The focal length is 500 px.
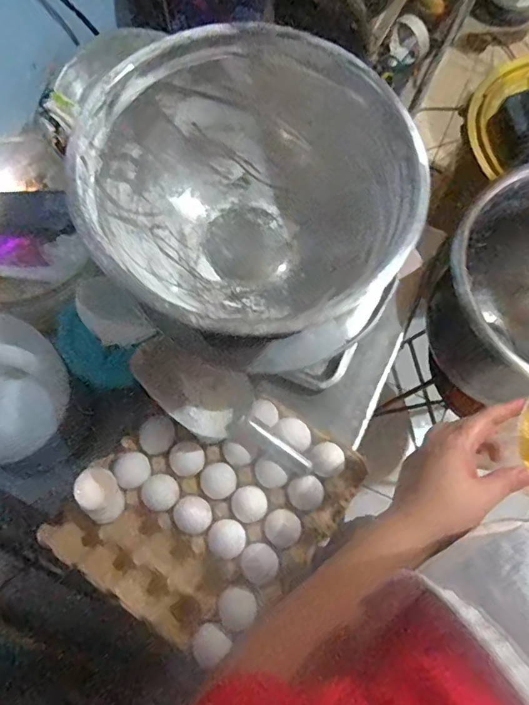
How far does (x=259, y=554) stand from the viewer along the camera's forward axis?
0.568 m

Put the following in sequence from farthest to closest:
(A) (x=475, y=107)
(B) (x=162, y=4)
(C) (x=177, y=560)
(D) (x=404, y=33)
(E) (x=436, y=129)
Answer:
(E) (x=436, y=129) → (A) (x=475, y=107) → (D) (x=404, y=33) → (B) (x=162, y=4) → (C) (x=177, y=560)

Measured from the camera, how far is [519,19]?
196.0 cm

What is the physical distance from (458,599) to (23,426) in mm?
451

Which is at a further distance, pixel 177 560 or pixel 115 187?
pixel 177 560

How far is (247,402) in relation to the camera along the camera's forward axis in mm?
641

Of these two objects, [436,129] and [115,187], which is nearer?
[115,187]

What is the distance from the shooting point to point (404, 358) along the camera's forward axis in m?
1.481

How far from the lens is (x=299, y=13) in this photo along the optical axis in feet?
2.350

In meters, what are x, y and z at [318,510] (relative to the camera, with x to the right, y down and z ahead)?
(0.065, 0.190, 0.601)

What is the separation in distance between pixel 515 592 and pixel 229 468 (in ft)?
1.367

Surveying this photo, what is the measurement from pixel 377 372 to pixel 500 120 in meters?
0.841

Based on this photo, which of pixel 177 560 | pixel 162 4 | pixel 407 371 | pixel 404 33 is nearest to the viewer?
pixel 177 560

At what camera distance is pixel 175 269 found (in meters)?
0.534

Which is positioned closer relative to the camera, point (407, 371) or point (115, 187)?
point (115, 187)

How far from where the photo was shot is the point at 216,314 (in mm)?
517

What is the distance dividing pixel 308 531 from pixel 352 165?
418 mm

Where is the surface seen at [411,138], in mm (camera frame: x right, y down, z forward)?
(133, -193, 449)

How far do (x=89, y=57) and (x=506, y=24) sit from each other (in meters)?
1.928

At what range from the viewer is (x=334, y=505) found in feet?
1.977

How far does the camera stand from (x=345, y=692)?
0.207 meters

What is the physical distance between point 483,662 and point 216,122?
52.8 cm

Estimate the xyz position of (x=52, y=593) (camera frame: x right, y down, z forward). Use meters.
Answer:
(-0.406, 0.463, 0.957)
